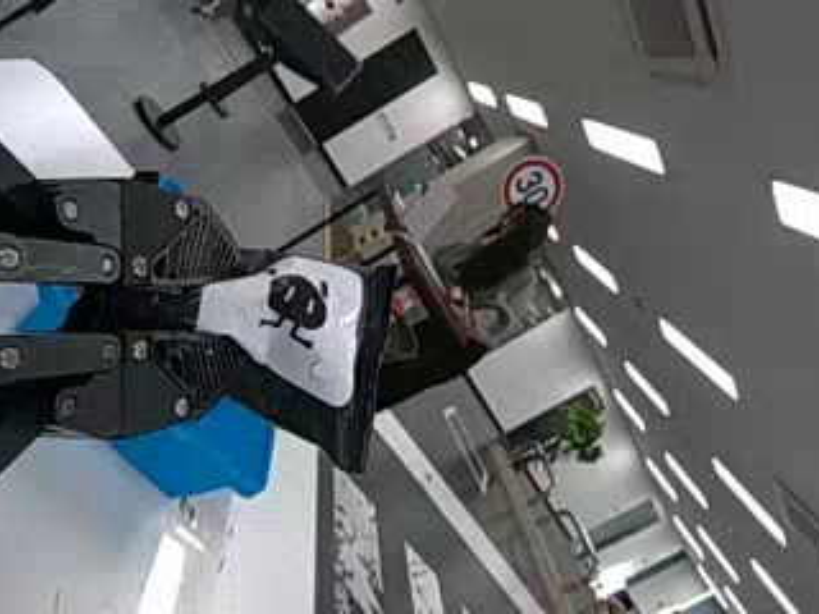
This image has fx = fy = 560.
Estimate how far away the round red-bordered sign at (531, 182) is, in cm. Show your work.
Physical size ≈ 39.3 cm
Edge pixels: (505, 182), (564, 182)
Size in the image = 564 - 505 = 59 px
Distance = focal length × physical size / size in the image = 560 × 39.3 / 59 = 373.0 cm
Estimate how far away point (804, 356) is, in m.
3.426
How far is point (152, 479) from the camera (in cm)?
45.3
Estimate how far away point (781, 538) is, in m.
5.012
